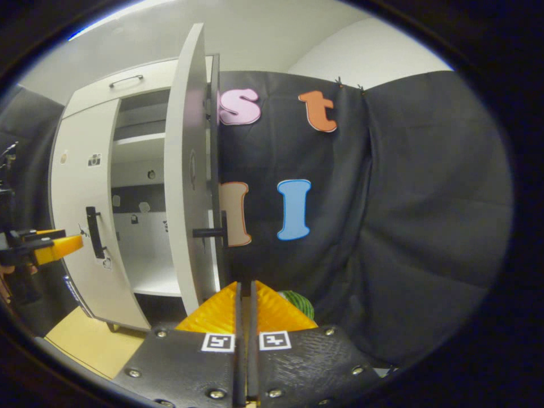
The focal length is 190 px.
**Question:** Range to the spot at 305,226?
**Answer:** 74.8 centimeters.

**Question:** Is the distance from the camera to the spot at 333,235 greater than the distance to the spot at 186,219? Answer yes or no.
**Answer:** Yes.

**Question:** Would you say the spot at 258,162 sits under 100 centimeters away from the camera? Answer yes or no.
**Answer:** Yes.

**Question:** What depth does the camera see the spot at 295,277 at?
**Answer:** 78.2 centimeters.

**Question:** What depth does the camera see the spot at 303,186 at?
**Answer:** 72.1 centimeters.

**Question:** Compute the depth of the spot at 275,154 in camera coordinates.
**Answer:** 69.1 centimeters.

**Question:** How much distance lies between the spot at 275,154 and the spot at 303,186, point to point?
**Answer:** 18.1 centimeters.

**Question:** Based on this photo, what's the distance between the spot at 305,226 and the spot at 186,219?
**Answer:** 65.6 centimeters.

